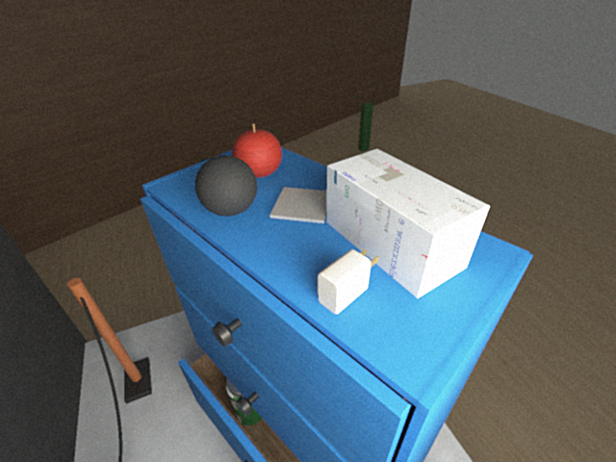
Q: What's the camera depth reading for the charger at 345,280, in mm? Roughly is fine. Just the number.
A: 257
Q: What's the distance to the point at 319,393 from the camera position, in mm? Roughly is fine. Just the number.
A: 306
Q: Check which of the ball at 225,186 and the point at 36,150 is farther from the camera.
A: point at 36,150
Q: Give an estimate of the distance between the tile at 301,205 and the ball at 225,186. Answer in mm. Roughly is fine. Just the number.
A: 94
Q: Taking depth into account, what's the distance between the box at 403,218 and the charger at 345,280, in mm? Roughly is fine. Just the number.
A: 67
